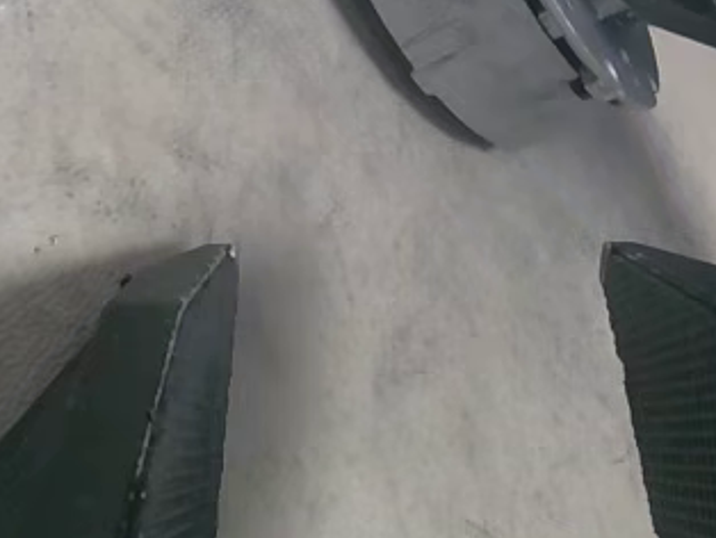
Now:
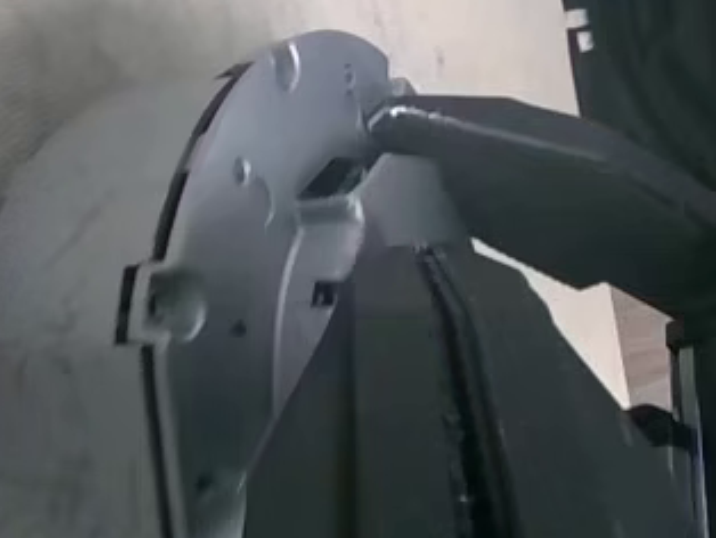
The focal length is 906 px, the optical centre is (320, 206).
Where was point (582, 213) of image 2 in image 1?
out of view
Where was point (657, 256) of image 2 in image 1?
out of view
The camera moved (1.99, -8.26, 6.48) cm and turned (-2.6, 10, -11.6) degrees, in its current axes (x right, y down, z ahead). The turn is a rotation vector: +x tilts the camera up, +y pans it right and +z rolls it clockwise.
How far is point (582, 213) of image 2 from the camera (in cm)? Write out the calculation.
Same point in image 1: out of view, so can't triangulate
Depth by eye: about 13.7 cm
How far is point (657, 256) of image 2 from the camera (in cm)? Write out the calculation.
Same point in image 1: out of view, so can't triangulate
Depth by eye: about 14.2 cm
